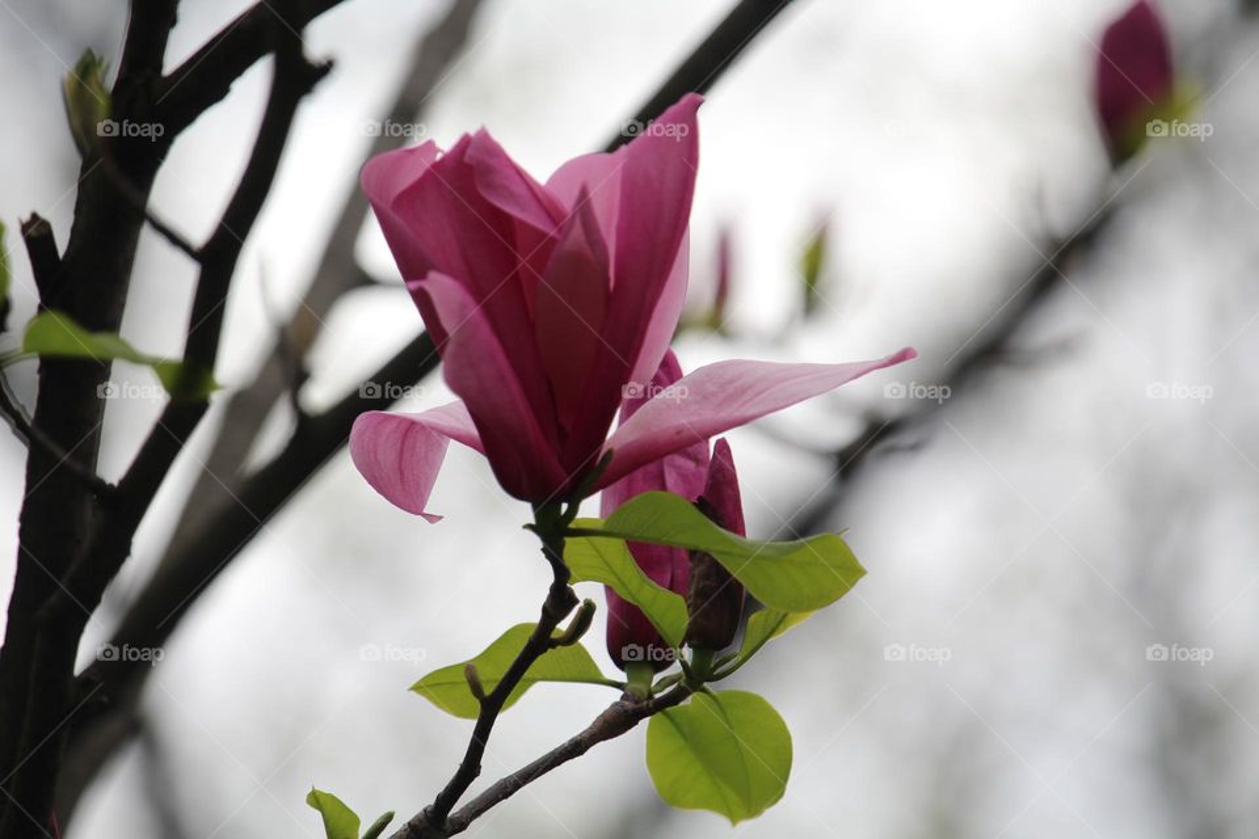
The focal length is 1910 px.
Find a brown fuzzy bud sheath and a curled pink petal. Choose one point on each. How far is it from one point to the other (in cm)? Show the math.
Brown fuzzy bud sheath: at (707, 570), depth ~ 44.1 cm
Curled pink petal: at (723, 405), depth ~ 39.2 cm
Gap across the image ~ 3.8 cm
Depth gap = 44.1 - 39.2 = 4.9 cm
Total distance = sqrt(gap across the image**2 + depth gap**2) = sqrt(3.8**2 + 4.9**2) = 6.2 cm
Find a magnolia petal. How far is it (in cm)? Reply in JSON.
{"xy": [643, 265], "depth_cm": 40.0}
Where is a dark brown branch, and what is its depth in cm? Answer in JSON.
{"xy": [197, 349], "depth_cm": 42.4}
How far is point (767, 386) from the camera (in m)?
0.39
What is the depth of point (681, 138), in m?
0.39
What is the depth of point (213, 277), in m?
0.44
